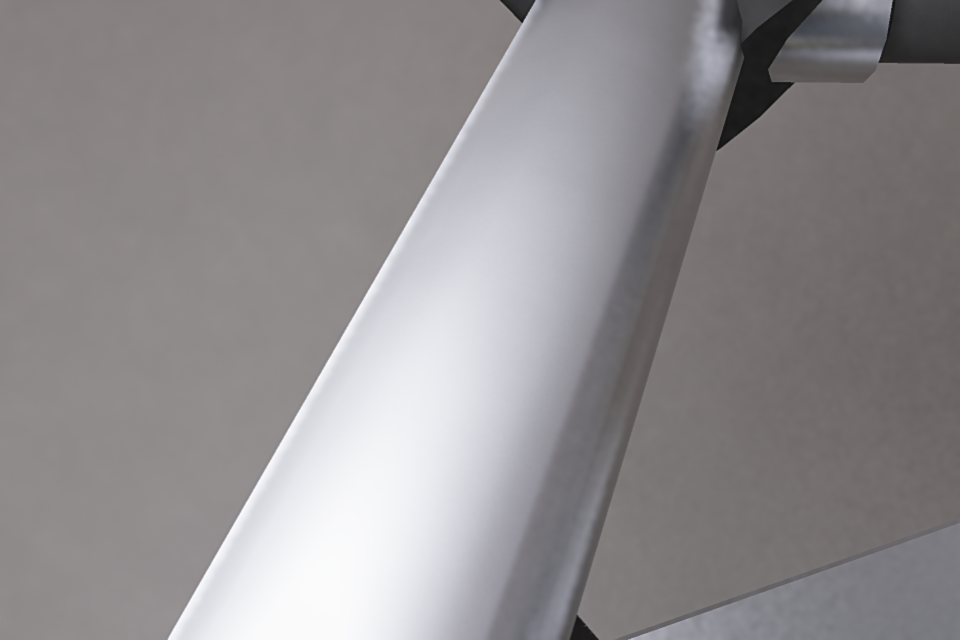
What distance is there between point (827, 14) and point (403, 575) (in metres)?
0.339

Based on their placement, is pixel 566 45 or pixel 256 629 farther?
pixel 566 45

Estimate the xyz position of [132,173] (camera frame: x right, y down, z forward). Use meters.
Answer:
(-0.268, -0.113, 1.375)

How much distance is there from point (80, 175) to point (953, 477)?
2.280 feet

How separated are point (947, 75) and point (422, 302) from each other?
1126 mm

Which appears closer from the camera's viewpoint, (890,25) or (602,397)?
(602,397)

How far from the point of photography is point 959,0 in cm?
58.5

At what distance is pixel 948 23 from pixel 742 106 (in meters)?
0.072

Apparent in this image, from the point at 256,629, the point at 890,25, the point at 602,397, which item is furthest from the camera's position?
the point at 890,25

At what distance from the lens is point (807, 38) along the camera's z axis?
0.582 meters

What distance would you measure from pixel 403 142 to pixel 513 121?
951 mm

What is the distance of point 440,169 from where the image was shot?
1.459ft

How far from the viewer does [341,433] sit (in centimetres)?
33.3

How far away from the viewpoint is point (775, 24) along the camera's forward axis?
56.0 cm

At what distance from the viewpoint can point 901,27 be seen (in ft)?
1.933

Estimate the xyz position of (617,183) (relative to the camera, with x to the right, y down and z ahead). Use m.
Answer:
(0.033, -0.033, 0.425)

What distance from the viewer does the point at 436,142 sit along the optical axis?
54.62 inches

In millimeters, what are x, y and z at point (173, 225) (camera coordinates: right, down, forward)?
(-234, -72, 1360)

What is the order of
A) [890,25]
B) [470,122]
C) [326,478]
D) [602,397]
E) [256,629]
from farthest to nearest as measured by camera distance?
[890,25] → [470,122] → [602,397] → [326,478] → [256,629]

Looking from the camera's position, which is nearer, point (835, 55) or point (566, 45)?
point (566, 45)

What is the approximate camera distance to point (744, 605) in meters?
0.643

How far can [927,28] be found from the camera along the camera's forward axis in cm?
59.0

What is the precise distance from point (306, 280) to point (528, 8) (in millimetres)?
767
